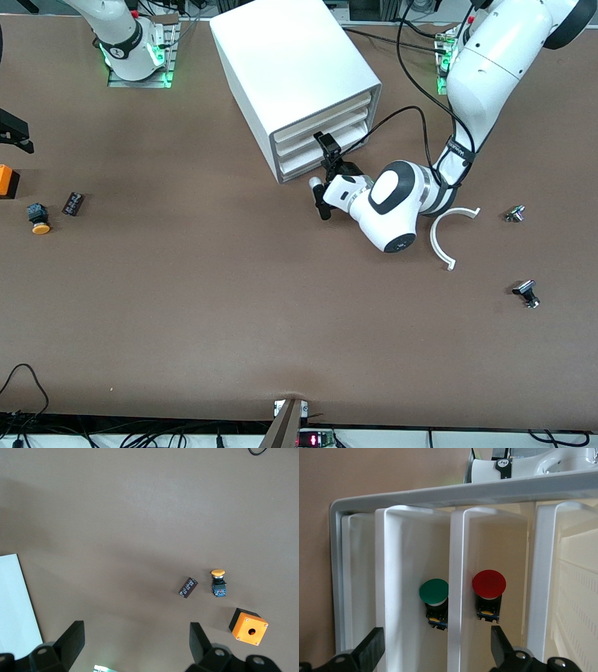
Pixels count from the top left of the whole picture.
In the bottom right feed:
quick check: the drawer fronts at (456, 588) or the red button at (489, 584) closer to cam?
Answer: drawer fronts
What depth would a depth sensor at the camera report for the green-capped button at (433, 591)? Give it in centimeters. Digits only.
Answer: 22.5
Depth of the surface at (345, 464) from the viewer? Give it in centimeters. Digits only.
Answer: 21.8
